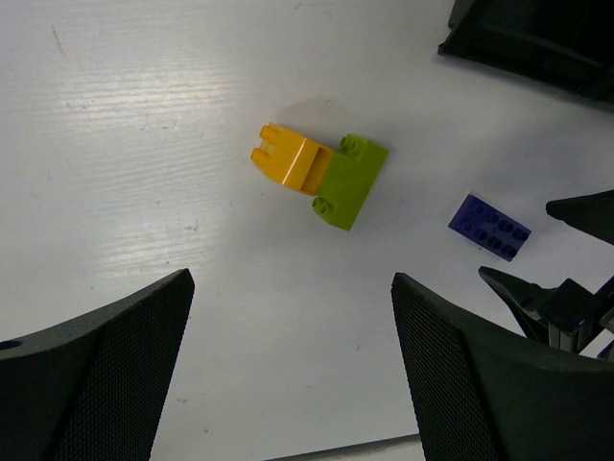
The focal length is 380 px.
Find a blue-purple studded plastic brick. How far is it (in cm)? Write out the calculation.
Pixel: (476, 220)
Opposite edges: (480, 245), (499, 213)
Apparent span = √((499 − 480)² + (245 − 213)²) = 37 px
Real span ≈ 3.0 cm
Depth = focal length × real span ÷ apparent span = 380 × 3.0 ÷ 37 = 30.8 cm
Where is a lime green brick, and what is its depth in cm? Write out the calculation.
Pixel: (355, 167)
Opposite edges: (327, 221), (368, 139)
Apparent span = √((368 − 327)² + (221 − 139)²) = 92 px
Real span ≈ 6.2 cm
Depth = focal length × real span ÷ apparent span = 380 × 6.2 ÷ 92 = 25.6 cm
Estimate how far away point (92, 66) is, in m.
0.25
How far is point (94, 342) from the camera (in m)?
0.08
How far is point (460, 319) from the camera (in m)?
0.10
